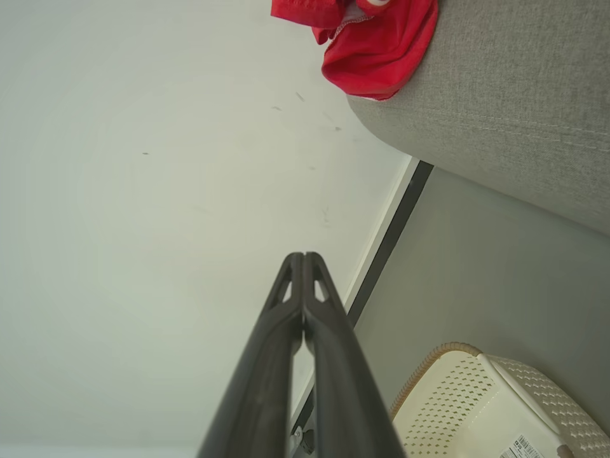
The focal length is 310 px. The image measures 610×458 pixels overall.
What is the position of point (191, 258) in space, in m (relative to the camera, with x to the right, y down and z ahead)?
(-0.250, 0.066, 0.686)

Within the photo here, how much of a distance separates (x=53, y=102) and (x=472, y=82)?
0.619 meters

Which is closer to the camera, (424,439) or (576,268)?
(576,268)

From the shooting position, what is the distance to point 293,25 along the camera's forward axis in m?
0.540

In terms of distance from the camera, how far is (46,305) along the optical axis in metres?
0.664

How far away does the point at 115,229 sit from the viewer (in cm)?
62.9

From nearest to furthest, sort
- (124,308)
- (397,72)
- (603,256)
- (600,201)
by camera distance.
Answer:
(600,201) < (397,72) < (603,256) < (124,308)

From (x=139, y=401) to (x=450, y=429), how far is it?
80.6cm

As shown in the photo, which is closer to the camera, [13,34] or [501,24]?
[501,24]

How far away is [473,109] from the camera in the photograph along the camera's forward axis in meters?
0.221

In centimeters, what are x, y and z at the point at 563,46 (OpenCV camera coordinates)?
(13.1, -9.3, 15.2)

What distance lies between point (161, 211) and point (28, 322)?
41.0 cm

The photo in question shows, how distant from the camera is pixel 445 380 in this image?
446mm

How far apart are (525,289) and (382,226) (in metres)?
0.334

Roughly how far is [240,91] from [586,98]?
524 mm

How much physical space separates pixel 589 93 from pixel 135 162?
0.633 metres

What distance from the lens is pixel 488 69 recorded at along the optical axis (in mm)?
200

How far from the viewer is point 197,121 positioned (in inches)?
22.72

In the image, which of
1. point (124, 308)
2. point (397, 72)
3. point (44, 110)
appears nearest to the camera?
point (397, 72)

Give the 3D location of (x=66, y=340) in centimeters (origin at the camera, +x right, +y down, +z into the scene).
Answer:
(-56.4, 26.3, 71.0)

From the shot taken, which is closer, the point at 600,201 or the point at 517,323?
the point at 600,201

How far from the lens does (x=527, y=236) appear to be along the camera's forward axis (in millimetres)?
471

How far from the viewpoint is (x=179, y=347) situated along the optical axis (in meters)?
0.780
